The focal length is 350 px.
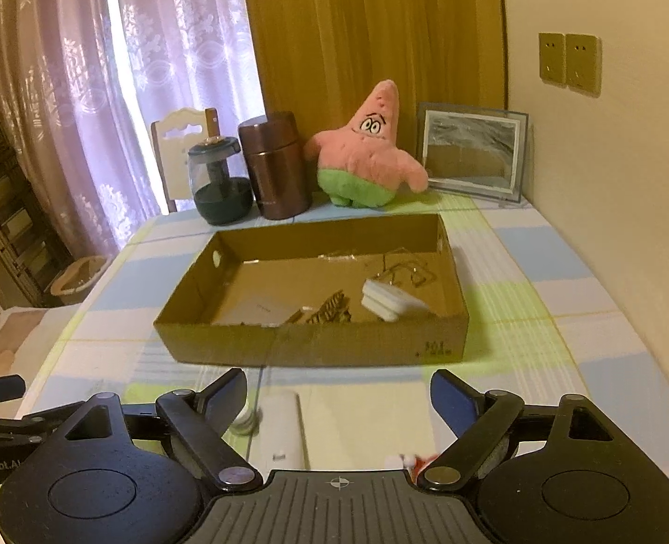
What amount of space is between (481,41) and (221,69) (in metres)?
1.169

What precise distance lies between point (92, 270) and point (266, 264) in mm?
1777

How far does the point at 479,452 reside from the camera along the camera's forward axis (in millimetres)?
62

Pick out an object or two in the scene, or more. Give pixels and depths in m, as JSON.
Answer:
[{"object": "shallow cardboard box", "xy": [312, 346], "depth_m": 0.338}]

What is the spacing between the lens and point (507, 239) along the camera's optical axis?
19.93 inches

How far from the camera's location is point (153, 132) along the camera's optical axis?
1.279 meters

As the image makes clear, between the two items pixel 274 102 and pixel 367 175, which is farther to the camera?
pixel 274 102

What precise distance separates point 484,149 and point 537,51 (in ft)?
0.731

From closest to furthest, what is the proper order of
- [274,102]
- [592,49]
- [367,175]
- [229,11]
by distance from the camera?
[592,49], [367,175], [274,102], [229,11]

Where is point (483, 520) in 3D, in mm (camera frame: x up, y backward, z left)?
(-40, -42, -24)

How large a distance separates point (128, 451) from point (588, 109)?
1.868 ft

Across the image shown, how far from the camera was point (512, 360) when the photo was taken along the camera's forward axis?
1.068ft

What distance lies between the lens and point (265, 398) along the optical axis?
0.326m

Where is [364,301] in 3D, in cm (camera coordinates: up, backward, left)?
(-3.2, -37.5, -3.2)

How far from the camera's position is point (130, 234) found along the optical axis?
67.29 inches

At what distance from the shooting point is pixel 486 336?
0.359 meters

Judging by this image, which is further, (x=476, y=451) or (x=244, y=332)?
(x=244, y=332)

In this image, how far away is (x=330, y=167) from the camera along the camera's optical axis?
1.992 feet
